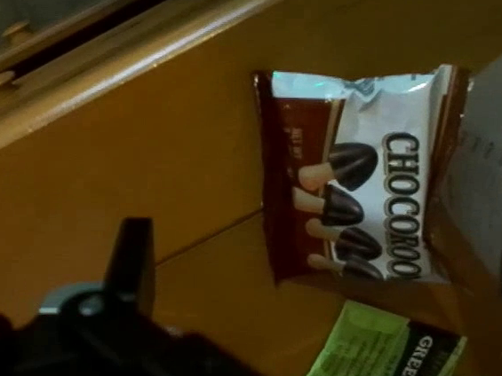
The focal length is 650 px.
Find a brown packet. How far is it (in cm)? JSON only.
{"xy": [356, 134], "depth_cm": 25.9}
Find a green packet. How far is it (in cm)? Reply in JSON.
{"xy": [384, 347], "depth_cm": 32.6}
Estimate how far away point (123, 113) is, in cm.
27.4
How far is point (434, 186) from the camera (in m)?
0.251
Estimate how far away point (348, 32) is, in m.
0.275
